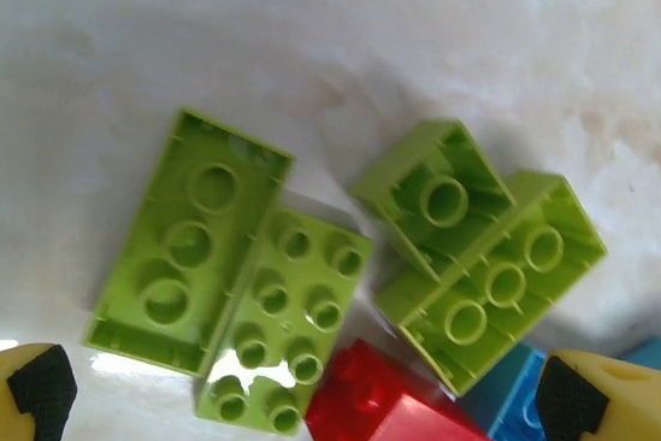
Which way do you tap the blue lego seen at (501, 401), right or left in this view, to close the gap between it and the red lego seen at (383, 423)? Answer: left
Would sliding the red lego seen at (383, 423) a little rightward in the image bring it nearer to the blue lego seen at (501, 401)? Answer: yes
